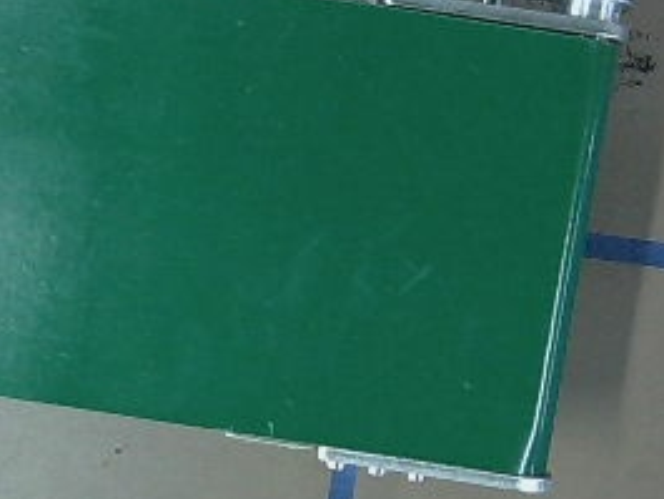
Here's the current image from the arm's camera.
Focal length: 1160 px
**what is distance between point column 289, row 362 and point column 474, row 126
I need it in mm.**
Around 101 millimeters.

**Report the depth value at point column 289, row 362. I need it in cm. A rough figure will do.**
Around 39 centimeters.

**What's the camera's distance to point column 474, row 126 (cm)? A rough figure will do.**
Around 39 centimeters.

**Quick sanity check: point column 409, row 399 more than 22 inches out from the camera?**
No.

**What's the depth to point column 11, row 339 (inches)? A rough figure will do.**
Around 16 inches.

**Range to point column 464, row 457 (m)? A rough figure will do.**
Around 0.39 meters.

